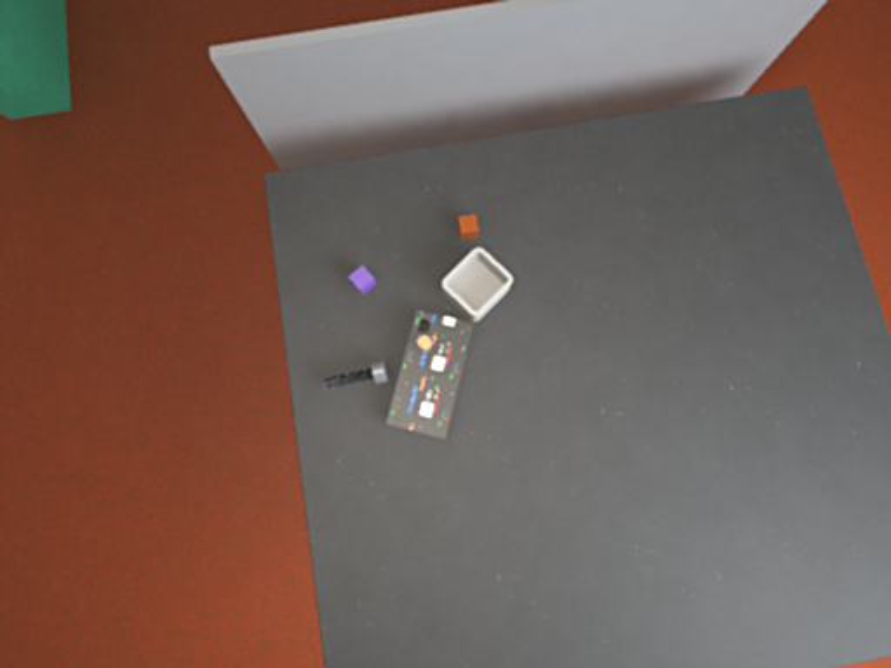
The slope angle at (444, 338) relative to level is 0 degrees.
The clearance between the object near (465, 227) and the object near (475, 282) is 0.035 m.
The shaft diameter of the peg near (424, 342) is 0.020 m.
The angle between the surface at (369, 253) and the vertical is 90 degrees.
